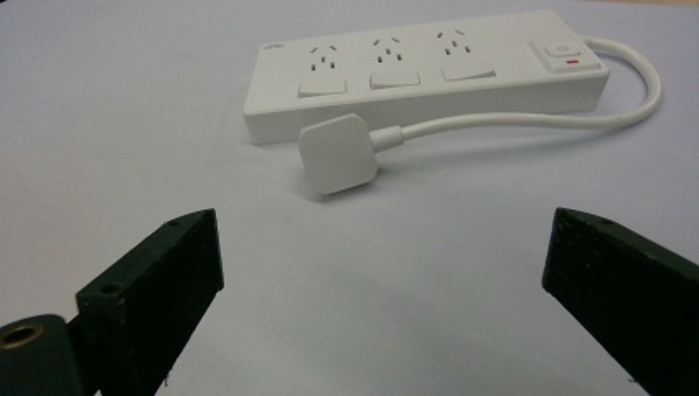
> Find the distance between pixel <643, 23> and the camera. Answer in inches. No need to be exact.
11 inches
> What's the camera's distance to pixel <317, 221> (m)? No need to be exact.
0.18 metres
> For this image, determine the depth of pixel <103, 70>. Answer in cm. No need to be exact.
32 centimetres
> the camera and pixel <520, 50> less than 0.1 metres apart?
no
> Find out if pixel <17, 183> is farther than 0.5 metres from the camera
no
